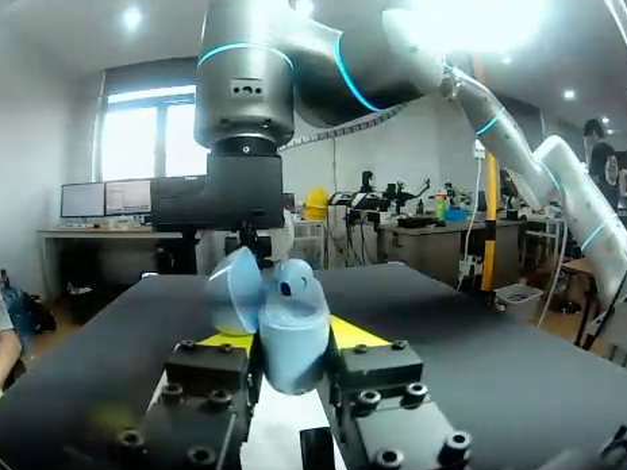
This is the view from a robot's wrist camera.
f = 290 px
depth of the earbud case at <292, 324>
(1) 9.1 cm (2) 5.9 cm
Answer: (1) 9.1 cm
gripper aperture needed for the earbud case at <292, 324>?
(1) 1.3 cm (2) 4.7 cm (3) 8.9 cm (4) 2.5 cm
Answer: (4) 2.5 cm
